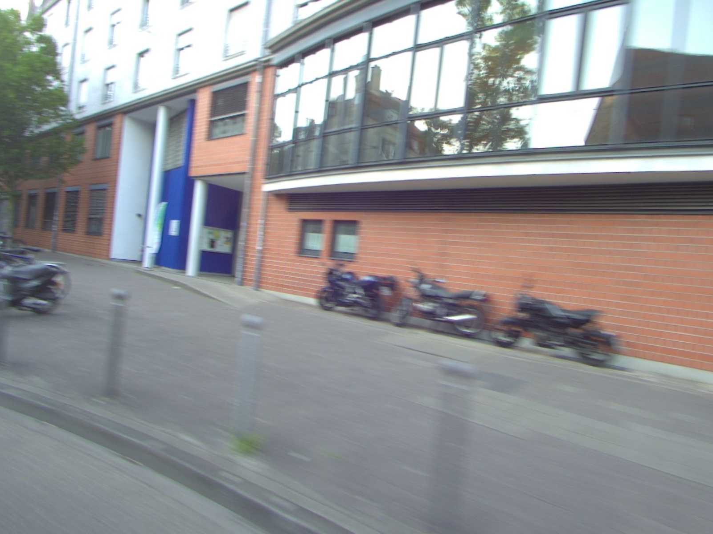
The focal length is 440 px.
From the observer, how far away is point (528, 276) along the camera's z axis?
8.16 m

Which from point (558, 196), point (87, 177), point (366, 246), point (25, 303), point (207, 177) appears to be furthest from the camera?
point (87, 177)

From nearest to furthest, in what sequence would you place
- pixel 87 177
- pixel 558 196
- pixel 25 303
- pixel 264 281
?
pixel 25 303 → pixel 558 196 → pixel 264 281 → pixel 87 177

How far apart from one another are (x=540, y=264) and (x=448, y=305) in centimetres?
192

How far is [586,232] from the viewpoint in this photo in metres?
8.02

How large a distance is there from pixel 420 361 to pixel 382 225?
16.5ft

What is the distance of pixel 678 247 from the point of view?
23.4 ft

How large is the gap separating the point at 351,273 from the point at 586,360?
588 cm

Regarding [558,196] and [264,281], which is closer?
[558,196]

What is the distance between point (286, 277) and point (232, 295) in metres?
1.71

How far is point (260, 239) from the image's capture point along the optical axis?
13.8 meters

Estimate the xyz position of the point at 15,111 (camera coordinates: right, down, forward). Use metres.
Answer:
(-13.47, -5.90, 17.55)

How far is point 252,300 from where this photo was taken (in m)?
11.8

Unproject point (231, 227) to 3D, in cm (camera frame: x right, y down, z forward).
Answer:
(-546, -167, 1934)

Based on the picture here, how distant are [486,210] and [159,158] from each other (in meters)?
15.4

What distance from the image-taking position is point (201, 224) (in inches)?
669

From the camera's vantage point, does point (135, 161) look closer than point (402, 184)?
No

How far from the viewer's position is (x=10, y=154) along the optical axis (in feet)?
61.6

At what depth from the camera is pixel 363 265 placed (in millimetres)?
11238

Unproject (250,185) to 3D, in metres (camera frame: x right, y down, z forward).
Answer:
(-3.44, -2.54, 14.36)

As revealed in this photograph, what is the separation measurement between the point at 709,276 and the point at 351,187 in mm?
7321

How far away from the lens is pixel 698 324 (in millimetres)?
6926

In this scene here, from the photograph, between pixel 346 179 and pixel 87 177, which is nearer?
pixel 346 179
